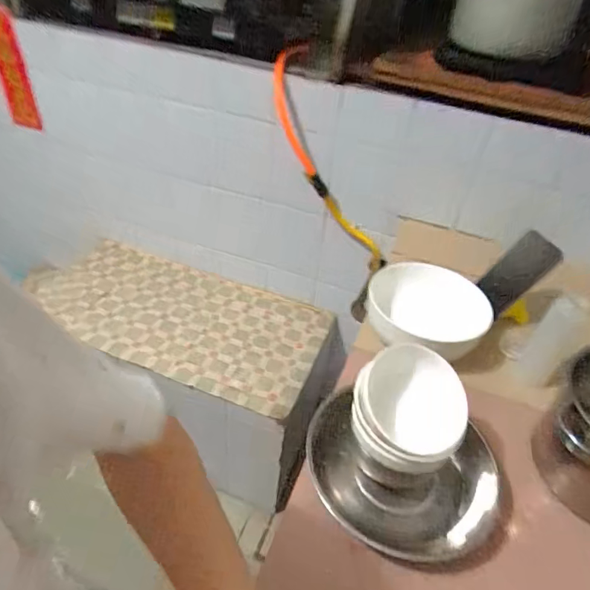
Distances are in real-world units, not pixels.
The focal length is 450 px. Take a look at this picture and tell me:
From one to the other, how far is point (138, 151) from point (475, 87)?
88.1 cm

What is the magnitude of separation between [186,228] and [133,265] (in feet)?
0.75

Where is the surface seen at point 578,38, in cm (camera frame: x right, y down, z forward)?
(57.5, -52.1, 91.1)

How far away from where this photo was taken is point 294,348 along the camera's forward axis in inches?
45.66

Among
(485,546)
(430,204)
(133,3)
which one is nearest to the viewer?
(485,546)

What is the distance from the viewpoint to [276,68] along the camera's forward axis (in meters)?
0.90

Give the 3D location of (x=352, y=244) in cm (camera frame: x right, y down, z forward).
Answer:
(14.5, -12.8, 112.9)

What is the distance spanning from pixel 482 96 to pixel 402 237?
1.140 ft

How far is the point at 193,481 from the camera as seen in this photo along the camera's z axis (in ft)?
1.01

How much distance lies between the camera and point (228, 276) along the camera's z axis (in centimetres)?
134.0

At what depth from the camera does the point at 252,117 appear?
102.7cm

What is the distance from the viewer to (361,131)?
1.04 m

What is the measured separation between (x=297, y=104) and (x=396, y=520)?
86.4 centimetres

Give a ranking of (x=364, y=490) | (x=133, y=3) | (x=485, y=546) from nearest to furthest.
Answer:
(x=485, y=546), (x=364, y=490), (x=133, y=3)

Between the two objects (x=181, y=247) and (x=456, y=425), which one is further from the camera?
(x=181, y=247)

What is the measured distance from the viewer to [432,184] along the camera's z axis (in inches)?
43.79

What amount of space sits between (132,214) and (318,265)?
602 millimetres

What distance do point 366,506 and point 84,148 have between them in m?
1.24

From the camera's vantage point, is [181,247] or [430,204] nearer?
[430,204]

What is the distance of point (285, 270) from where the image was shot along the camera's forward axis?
1.26 m

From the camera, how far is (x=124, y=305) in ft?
4.03

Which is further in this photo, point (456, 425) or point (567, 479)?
point (567, 479)

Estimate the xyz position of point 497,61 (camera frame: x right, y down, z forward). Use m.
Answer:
(0.376, -0.433, 0.833)
